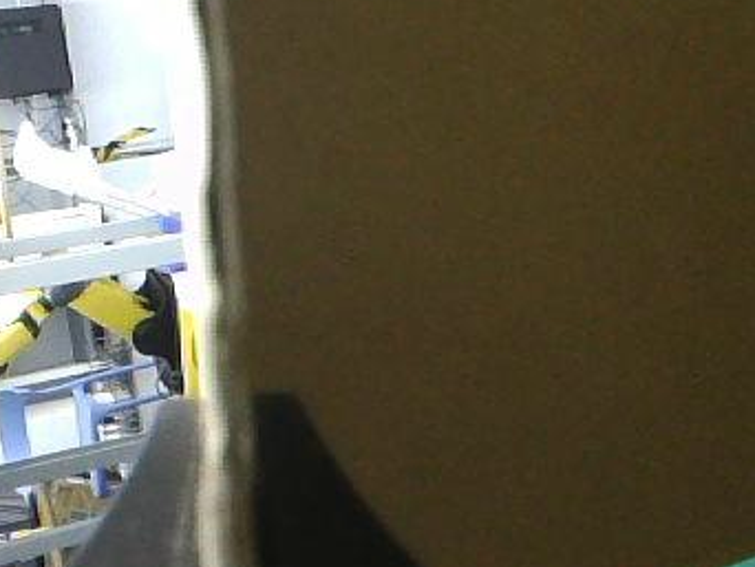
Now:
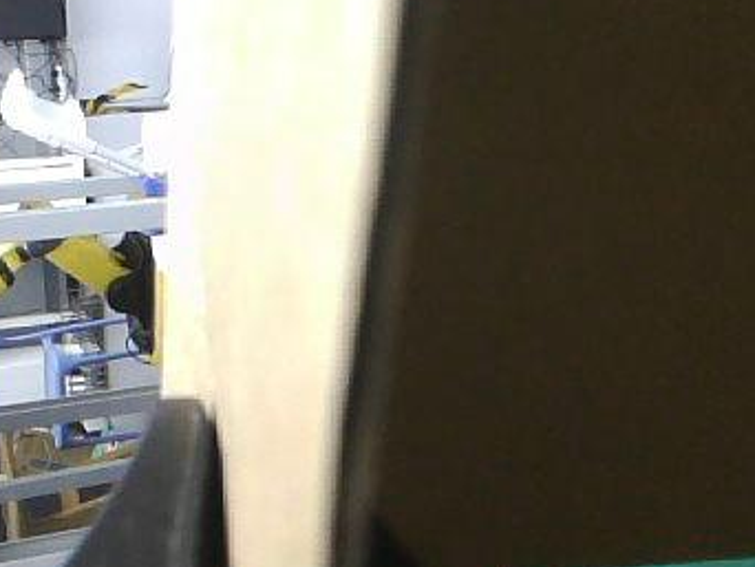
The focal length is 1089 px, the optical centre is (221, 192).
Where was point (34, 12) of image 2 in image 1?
[39, 66]
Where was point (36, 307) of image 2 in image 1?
[64, 359]
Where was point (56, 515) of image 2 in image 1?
hidden
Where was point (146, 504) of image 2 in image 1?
on the gripper
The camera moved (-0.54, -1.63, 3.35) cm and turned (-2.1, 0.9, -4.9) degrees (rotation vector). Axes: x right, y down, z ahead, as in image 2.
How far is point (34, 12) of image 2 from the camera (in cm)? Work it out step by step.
In image 1: (39, 66)
Lens distortion: small
Without the rotation = (39, 66) rotated by (2.1, -0.9, 4.9) degrees = (34, 9)
Parallax in y = 9 − 12 = -3 px, too small to triangulate
Estimated depth ≈ 581.0 cm
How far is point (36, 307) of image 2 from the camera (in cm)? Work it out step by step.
In image 1: (64, 359)
Lens distortion: small
Without the rotation = (64, 359) rotated by (2.1, -0.9, 4.9) degrees = (35, 304)
Parallax in y = 304 − 307 = -3 px, too small to triangulate
Estimated depth ≈ 559.3 cm
